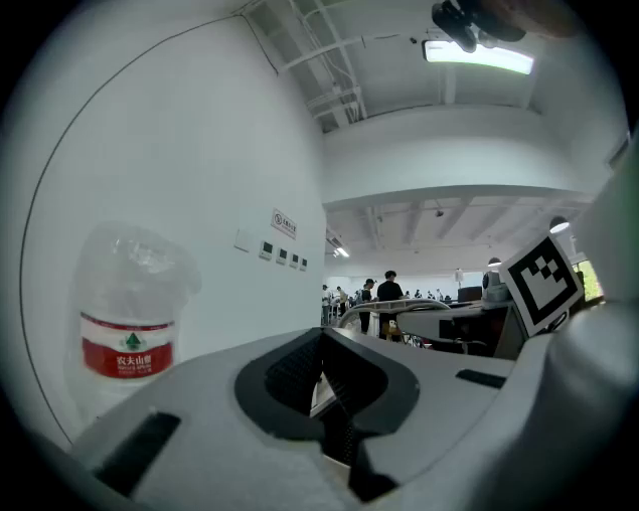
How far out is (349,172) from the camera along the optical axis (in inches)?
60.05

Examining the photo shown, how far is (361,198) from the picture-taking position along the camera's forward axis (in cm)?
142.6

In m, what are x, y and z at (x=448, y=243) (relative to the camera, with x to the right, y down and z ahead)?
(4.071, -0.365, 3.960)

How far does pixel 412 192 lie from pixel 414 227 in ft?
10.067

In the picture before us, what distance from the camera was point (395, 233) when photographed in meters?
4.316

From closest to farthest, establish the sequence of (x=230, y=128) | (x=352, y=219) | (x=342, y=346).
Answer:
(x=342, y=346) < (x=230, y=128) < (x=352, y=219)

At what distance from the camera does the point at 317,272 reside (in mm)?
1374

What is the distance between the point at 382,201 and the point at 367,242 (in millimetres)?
3349

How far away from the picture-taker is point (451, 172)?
1.060 metres

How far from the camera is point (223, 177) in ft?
1.816

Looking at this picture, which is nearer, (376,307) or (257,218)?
(376,307)

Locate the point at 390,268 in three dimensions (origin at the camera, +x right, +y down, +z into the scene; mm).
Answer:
(2336, 413, 4693)

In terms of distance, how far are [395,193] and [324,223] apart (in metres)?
0.776

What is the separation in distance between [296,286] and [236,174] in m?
0.773

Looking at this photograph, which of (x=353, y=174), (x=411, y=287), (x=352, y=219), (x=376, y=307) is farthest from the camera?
(x=411, y=287)

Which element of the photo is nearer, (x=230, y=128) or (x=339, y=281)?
(x=230, y=128)

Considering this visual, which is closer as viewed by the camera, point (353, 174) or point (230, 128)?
point (230, 128)

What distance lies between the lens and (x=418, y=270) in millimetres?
4377

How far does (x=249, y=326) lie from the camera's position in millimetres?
647

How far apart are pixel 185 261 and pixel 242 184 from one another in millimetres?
523

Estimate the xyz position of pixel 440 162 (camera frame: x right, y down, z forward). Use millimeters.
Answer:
(1188, -917, 1121)

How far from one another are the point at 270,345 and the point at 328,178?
5.939ft

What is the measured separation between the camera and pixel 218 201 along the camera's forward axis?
539 mm
